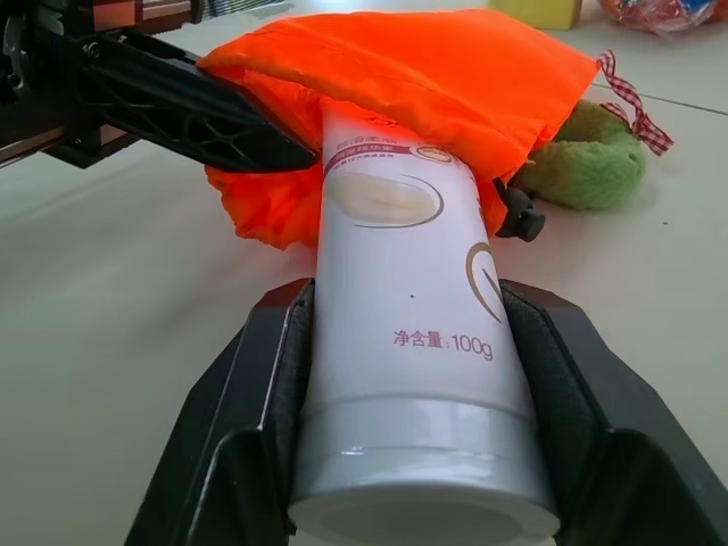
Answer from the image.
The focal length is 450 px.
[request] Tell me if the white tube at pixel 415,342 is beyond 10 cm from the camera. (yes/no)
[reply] No.
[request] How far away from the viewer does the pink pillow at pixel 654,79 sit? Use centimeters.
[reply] I can't find the pink pillow in this picture.
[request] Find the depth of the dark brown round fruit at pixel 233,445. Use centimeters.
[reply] This photo doesn't show any dark brown round fruit.
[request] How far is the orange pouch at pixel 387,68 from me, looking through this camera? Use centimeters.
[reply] 13 cm.
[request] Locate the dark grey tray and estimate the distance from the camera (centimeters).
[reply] There isn't a dark grey tray in this view.
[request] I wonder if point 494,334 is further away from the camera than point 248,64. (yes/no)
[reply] No.
